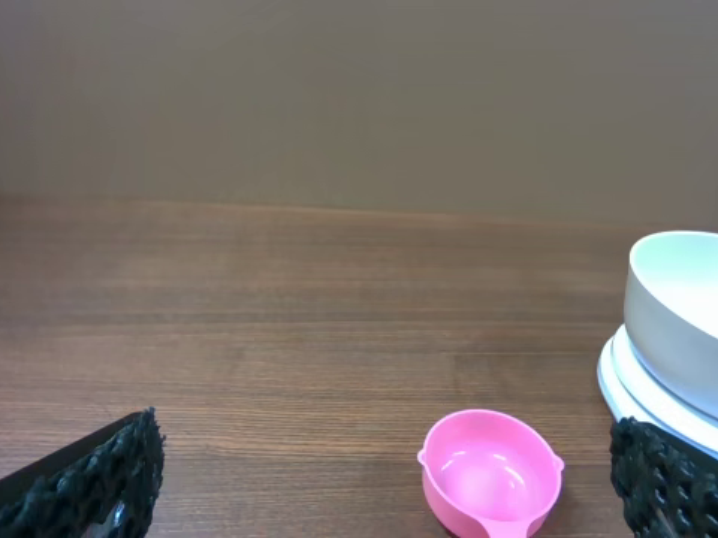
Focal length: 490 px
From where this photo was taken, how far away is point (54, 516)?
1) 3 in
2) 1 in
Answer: 1) 3 in
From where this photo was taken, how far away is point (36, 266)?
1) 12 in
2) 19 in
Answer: 2) 19 in
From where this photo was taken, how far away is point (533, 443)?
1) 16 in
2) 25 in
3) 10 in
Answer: 3) 10 in
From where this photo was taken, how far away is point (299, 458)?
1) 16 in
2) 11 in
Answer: 2) 11 in
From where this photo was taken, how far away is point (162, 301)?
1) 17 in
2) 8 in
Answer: 1) 17 in
